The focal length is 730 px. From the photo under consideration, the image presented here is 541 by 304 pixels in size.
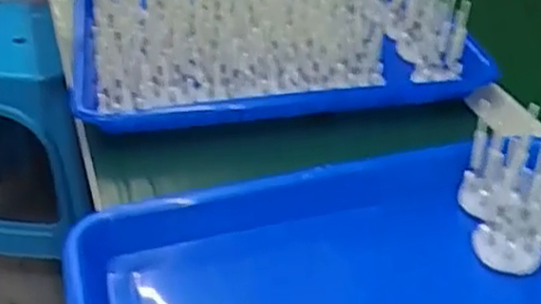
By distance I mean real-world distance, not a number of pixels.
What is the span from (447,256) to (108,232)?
8.61 inches

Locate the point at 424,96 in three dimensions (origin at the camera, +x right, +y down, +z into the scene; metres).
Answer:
(0.124, -0.045, 0.587)

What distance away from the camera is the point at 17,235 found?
4.756 feet

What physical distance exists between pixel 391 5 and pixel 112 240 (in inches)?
15.14

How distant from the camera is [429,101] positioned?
0.59 meters

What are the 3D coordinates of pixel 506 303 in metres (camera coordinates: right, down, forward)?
(0.158, 0.101, 0.487)

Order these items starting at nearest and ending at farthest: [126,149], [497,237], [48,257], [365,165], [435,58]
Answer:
[497,237] → [365,165] → [126,149] → [435,58] → [48,257]

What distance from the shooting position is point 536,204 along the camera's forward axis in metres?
0.43

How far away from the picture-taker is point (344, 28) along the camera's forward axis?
599mm

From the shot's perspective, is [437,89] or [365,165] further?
[437,89]

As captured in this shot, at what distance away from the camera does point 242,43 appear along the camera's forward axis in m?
0.60

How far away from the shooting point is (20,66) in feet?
4.40

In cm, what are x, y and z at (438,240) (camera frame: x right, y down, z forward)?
(11.1, 5.9, 48.3)

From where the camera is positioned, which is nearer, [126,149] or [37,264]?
[126,149]

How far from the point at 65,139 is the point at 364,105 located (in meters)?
0.86

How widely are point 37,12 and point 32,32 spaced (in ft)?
0.23

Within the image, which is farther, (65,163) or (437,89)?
(65,163)

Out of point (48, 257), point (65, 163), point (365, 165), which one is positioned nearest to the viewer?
point (365, 165)

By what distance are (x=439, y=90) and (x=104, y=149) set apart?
263 millimetres

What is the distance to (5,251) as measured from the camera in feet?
4.82

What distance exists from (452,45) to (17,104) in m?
0.97

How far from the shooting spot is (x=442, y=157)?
1.581ft

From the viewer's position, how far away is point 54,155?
135.1 cm
